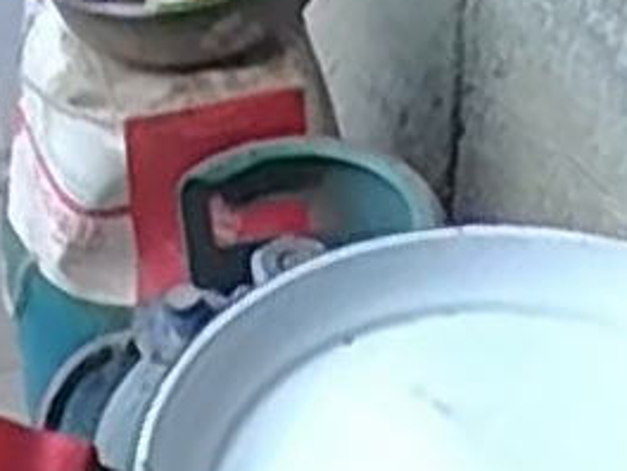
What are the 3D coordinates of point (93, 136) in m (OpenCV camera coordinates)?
(-0.160, -0.072, 1.305)

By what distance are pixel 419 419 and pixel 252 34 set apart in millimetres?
597

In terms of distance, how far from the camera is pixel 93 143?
1312 mm

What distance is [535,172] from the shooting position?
1339 millimetres

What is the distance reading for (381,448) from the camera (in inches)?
28.16

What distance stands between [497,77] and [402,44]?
165 millimetres

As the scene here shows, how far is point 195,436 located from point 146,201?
24.53 inches

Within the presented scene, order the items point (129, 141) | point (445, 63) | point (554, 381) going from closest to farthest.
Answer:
1. point (554, 381)
2. point (129, 141)
3. point (445, 63)

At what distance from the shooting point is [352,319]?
0.765 metres

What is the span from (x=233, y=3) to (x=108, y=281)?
0.232m

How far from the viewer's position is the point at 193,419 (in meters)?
0.702

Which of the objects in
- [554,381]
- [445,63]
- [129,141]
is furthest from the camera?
[445,63]

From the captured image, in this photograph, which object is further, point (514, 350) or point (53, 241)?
point (53, 241)

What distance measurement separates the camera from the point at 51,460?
2.205ft

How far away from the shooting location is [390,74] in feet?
5.024

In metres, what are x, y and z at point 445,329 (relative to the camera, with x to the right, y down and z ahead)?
(0.056, 0.040, 0.772)

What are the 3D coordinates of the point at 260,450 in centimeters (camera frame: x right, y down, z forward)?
(-2.1, 8.4, 70.7)

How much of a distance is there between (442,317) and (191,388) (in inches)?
4.91

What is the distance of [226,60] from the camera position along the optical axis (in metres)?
1.278

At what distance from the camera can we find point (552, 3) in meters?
1.253

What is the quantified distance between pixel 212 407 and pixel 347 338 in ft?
0.249

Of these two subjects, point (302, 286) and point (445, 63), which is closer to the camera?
point (302, 286)

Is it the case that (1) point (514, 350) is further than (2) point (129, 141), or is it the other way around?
(2) point (129, 141)
